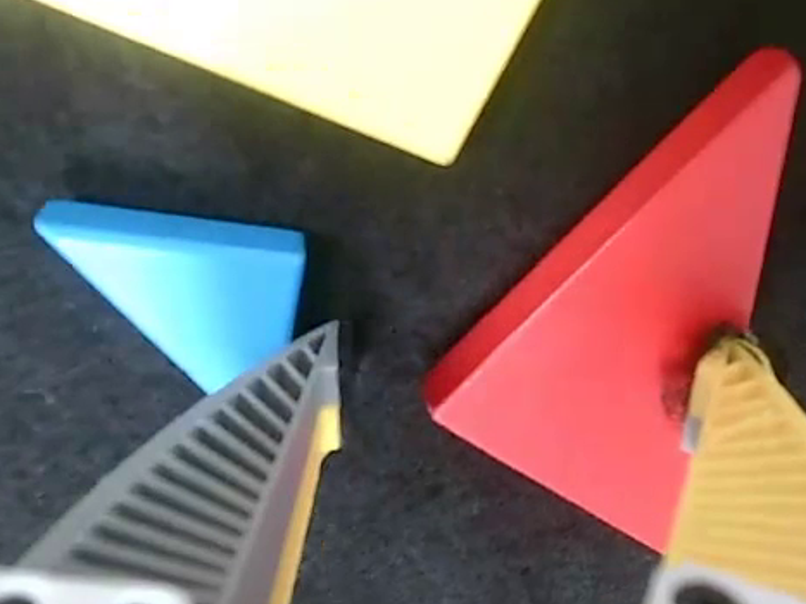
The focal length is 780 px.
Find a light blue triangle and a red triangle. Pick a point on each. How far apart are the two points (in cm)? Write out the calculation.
Light blue triangle: at (206, 287), depth ≈ 10.2 cm
Red triangle: at (554, 383), depth ≈ 11.9 cm
Difference across the image ≈ 5.1 cm
Depth difference = 11.9 - 10.2 = 1.7 cm
Total distance = √(difference across the image² + depth difference²) = √(5.1² + 1.7²) = 5.4 cm
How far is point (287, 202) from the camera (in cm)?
10.5
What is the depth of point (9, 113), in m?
0.097
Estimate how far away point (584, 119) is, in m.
0.101
